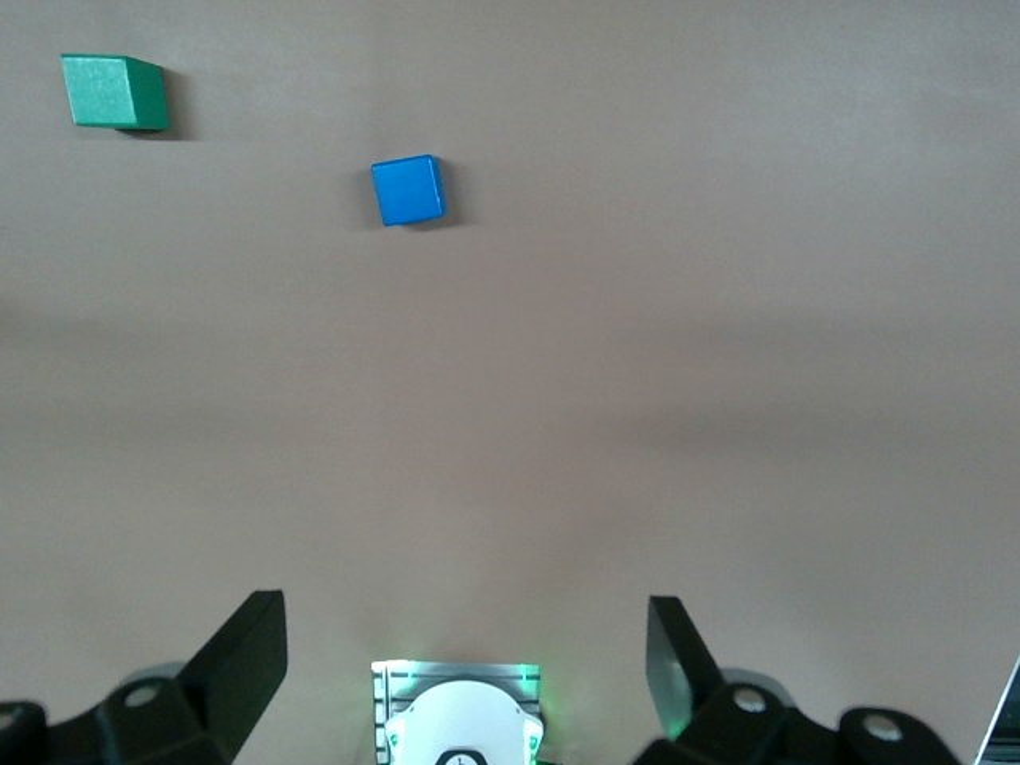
1. How much distance separates the camera from the blue cube at (408, 184)? In inches, please.
From the viewpoint of this photo, the blue cube at (408, 184) is 19.6 in away.
2. would the blue cube at (408, 184) be more than 1 in across
Yes or no?
Yes
3. For this image, determine the depth of the green cube at (115, 91). In inches, please.
Along the camera's viewing axis, the green cube at (115, 91) is 18.4 in out.
